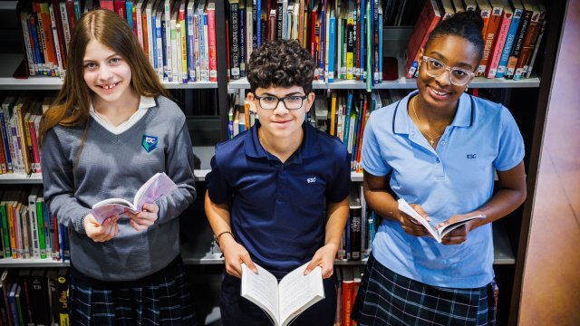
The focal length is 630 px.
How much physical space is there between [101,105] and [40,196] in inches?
26.9

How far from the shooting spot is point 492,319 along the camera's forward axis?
2.32 metres

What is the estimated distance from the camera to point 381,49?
96.3 inches

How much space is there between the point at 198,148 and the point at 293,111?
91 centimetres

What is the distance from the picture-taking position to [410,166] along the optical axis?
2.04 metres

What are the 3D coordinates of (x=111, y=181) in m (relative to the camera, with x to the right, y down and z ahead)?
(-0.63, 0.07, 2.23)

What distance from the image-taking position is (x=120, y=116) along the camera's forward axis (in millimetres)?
2254

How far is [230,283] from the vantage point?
2236mm

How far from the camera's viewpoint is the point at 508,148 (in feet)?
6.67

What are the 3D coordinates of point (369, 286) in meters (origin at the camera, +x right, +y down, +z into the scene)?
(0.29, 0.45, 2.27)

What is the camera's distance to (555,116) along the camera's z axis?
15.1 ft

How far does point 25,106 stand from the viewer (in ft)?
8.39

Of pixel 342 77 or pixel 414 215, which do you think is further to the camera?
pixel 342 77

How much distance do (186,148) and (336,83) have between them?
24.9 inches

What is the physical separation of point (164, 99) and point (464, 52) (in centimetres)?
108

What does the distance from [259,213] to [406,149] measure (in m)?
0.55

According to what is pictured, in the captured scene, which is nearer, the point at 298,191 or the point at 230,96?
the point at 298,191

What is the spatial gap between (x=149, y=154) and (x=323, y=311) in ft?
2.74

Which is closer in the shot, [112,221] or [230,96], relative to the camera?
[112,221]

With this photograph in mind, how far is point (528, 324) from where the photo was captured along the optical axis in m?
3.06

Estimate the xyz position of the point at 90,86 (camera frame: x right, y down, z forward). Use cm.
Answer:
(-68, -26, 214)
